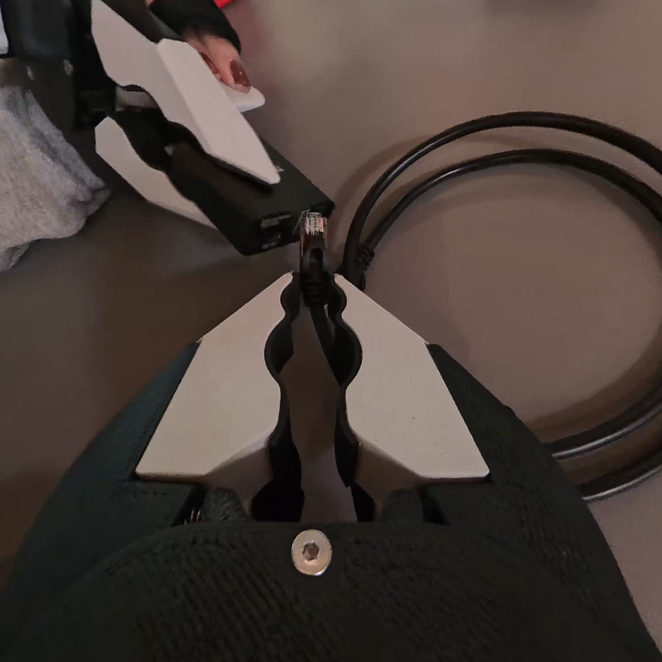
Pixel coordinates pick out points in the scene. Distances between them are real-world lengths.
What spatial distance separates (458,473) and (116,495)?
0.200 ft

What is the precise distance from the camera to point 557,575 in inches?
2.16

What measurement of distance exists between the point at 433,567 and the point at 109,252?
0.260 metres

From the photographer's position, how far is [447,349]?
156 mm

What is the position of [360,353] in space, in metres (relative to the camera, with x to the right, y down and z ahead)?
(0.007, 0.006, 0.094)

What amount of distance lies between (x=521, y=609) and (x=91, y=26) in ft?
0.724

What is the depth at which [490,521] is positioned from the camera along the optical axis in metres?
0.060

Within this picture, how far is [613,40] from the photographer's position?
18.4cm

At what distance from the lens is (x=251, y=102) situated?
0.157 meters

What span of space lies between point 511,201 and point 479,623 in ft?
0.564

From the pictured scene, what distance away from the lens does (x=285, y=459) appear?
158mm

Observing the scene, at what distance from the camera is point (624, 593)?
0.054m

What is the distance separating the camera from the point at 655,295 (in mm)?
142

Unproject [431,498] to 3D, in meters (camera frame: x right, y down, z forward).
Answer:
(0.017, 0.029, 0.064)

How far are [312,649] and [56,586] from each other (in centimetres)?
3.8

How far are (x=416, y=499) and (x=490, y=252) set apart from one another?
135 millimetres

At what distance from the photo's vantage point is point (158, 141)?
16.3 cm

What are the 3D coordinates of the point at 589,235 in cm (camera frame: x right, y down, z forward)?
(11.2, -4.2, 15.6)
